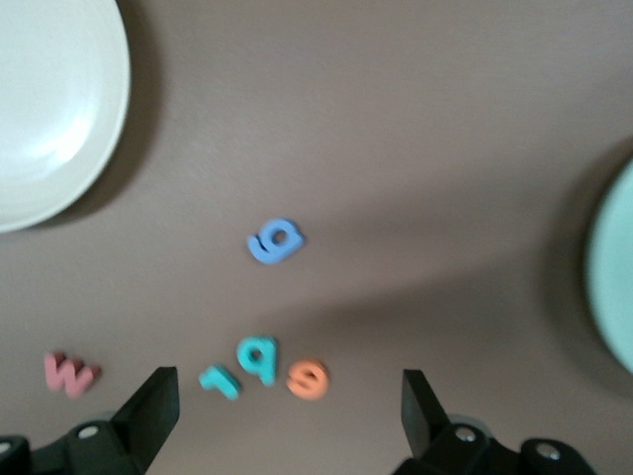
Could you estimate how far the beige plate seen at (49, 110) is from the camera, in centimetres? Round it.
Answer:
25
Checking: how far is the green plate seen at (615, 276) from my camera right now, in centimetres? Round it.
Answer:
25
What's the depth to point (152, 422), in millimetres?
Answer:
127
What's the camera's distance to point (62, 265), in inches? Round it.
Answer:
11
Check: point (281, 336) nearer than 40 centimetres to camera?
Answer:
yes
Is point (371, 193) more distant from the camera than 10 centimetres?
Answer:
yes
